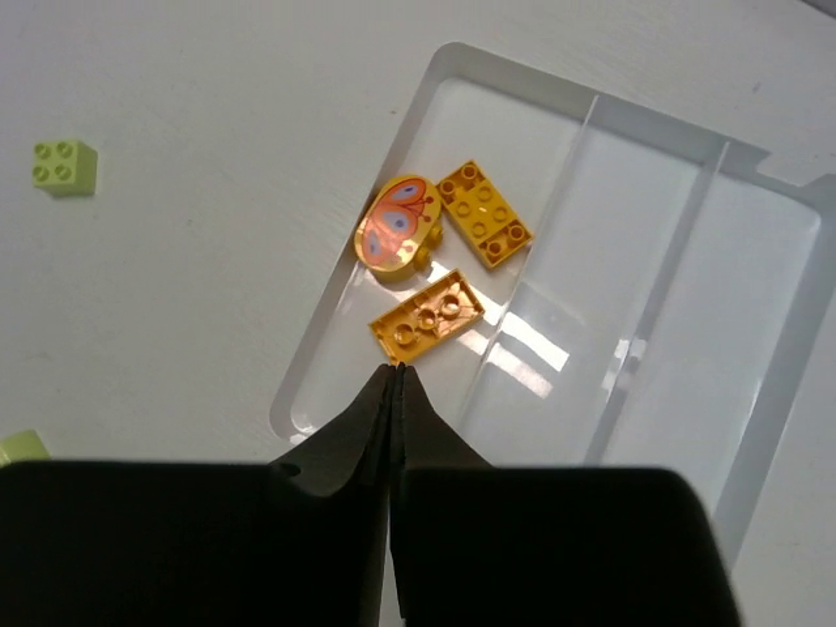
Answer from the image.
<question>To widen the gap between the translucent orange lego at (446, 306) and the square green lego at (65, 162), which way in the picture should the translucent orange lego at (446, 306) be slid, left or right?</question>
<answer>right</answer>
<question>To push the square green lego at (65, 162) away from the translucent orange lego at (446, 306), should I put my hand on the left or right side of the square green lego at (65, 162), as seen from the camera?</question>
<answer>right</answer>
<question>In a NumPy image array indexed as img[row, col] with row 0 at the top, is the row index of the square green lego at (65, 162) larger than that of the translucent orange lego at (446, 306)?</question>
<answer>no</answer>
